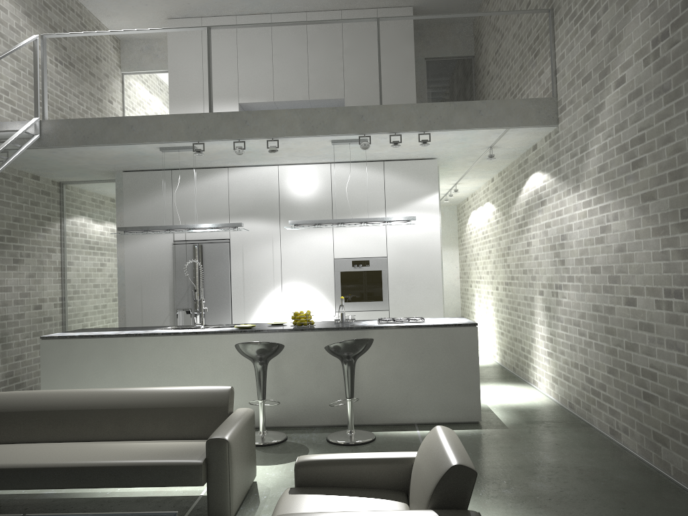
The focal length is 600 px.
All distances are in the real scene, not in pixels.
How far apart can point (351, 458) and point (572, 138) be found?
4205 millimetres

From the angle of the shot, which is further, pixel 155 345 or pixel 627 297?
pixel 155 345

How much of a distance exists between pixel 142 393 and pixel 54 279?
195 inches

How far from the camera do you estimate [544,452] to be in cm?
483

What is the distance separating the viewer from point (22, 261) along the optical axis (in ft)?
25.2

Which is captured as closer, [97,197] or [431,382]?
[431,382]

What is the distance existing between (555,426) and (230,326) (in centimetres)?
357

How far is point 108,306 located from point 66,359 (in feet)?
8.77

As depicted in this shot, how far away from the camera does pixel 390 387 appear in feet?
19.3

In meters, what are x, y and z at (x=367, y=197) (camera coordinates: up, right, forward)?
(0.79, 0.31, 7.85)

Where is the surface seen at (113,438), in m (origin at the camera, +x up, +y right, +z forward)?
(-1.27, -1.62, 4.20)

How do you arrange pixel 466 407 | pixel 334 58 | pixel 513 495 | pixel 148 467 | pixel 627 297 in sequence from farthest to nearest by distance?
pixel 334 58
pixel 466 407
pixel 627 297
pixel 513 495
pixel 148 467

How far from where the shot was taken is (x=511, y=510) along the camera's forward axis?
12.1 ft

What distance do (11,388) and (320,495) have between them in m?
5.98

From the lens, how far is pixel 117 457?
365 centimetres

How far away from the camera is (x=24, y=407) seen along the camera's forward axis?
14.1ft

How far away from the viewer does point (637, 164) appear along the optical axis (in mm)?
4490

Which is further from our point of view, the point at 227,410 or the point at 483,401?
the point at 483,401

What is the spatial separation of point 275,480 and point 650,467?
9.08 feet

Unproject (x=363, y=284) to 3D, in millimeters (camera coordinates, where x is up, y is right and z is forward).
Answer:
(-348, 260, 7808)

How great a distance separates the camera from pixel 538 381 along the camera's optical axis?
24.2 feet

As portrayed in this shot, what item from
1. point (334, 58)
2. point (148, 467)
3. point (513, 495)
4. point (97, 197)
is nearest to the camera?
point (148, 467)

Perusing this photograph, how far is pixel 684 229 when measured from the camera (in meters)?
3.87
